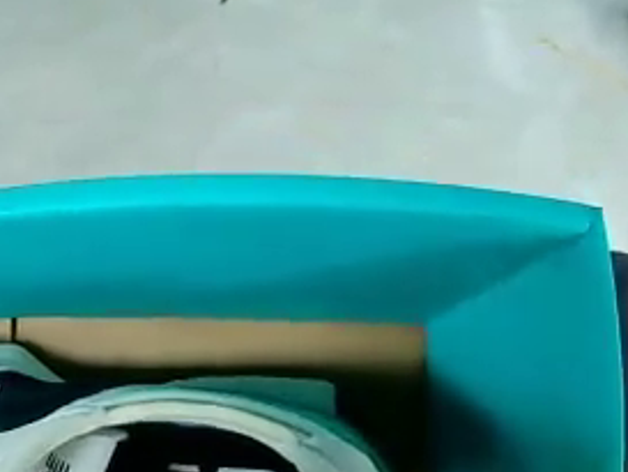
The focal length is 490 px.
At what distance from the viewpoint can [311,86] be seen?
1196 millimetres

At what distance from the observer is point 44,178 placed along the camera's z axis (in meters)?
1.063

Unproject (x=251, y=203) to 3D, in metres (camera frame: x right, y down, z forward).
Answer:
(-0.013, -0.007, 0.100)

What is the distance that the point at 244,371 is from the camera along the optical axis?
215mm

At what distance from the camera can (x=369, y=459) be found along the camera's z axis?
0.357ft

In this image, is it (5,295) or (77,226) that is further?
(5,295)

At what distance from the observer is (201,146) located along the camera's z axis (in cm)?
111.6

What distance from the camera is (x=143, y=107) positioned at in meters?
1.143

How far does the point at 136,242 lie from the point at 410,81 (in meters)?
1.225

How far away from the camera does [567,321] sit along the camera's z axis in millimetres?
115

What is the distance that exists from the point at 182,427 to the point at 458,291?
11.5 centimetres

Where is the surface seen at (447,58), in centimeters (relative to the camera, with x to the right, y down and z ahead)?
(36.4, -51.6, 127.6)

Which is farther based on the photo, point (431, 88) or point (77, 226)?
point (431, 88)

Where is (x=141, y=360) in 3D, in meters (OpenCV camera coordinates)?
(-0.082, 0.056, 0.212)

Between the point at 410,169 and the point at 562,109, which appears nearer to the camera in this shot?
the point at 410,169

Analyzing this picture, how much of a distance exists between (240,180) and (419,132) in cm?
114.2

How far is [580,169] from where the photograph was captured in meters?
1.208

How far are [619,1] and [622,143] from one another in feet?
2.686

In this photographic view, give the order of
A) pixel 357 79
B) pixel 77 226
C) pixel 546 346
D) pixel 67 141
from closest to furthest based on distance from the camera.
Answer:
1. pixel 77 226
2. pixel 546 346
3. pixel 67 141
4. pixel 357 79

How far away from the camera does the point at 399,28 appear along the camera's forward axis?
1297mm

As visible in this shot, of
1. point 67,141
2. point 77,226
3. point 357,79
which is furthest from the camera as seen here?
point 357,79

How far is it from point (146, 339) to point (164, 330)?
0.010 m

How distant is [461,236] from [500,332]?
0.056 metres
